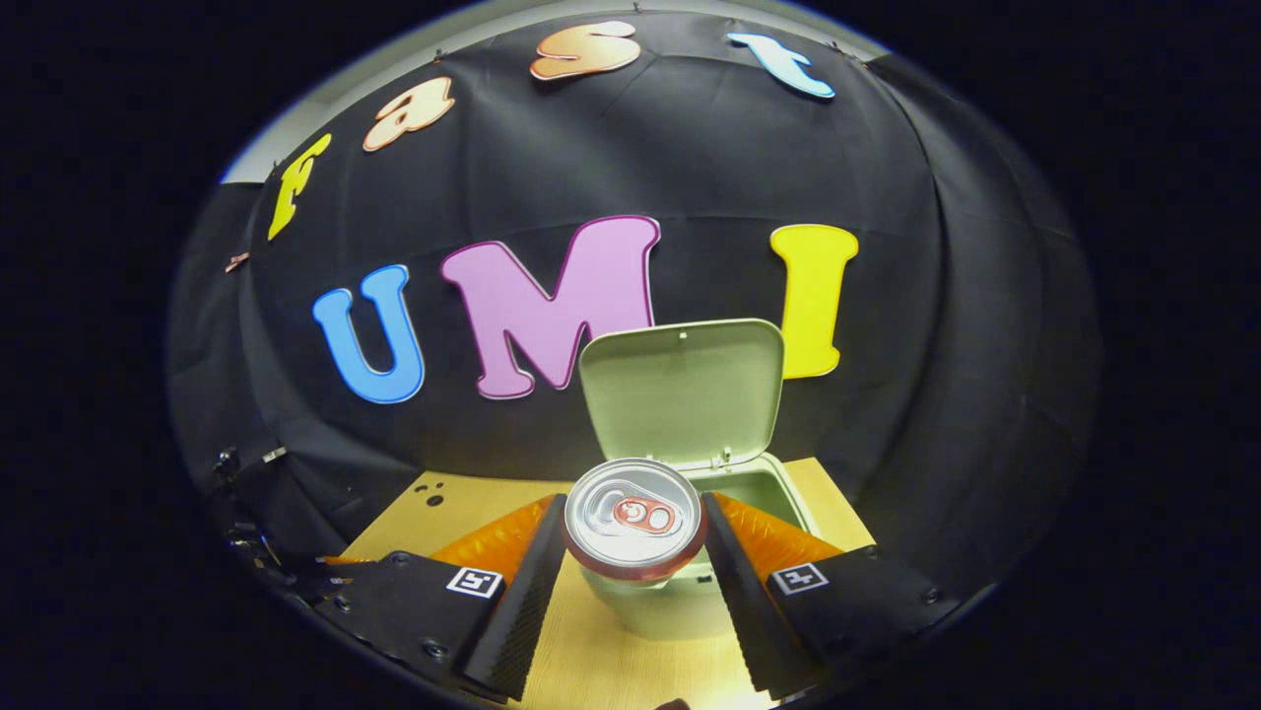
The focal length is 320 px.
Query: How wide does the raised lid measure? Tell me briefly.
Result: In reality, the raised lid is 193 mm wide.
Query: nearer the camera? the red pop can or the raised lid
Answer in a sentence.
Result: Between the raised lid and the red pop can, the nearer to the camera turns out to be the red pop can.
